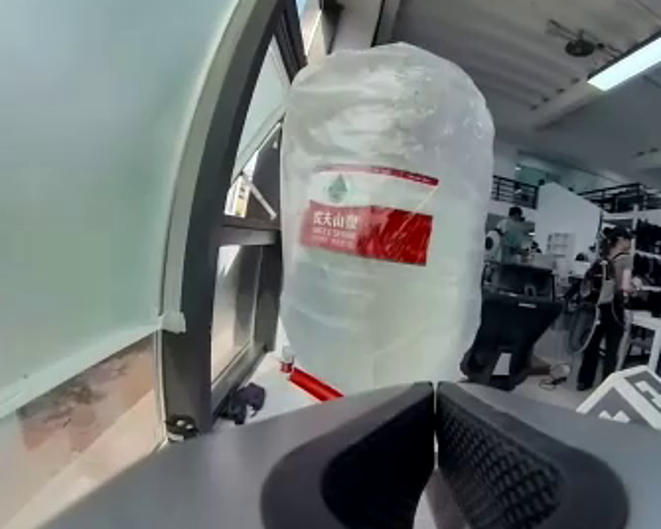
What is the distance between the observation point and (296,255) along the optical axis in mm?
366

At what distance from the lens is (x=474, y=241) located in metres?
0.342

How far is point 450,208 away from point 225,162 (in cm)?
69.5

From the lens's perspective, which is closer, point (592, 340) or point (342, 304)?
point (342, 304)

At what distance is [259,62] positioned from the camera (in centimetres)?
80.6

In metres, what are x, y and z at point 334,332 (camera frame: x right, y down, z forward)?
(0.003, 0.076, 0.339)

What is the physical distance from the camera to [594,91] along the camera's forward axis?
1.633 meters

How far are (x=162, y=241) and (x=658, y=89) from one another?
3575mm

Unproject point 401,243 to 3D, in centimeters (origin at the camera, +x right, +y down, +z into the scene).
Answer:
(7.3, -2.1, 30.7)

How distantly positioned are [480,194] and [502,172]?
3.816 m

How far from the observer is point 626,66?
1.029m

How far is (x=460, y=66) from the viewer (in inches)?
89.25

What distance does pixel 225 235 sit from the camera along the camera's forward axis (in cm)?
103.9

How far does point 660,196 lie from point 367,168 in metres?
5.593

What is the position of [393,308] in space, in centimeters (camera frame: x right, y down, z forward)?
(6.6, 4.9, 31.8)

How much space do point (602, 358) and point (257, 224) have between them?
300.3 centimetres

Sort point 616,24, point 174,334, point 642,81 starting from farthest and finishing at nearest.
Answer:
point 642,81, point 616,24, point 174,334

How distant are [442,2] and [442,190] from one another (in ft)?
7.524

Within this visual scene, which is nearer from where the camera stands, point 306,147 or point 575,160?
point 306,147

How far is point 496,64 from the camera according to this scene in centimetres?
205.1

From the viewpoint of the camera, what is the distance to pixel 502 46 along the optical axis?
1799 millimetres

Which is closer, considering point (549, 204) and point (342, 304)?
point (342, 304)

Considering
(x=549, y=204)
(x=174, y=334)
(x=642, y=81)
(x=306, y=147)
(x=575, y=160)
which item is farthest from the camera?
(x=549, y=204)
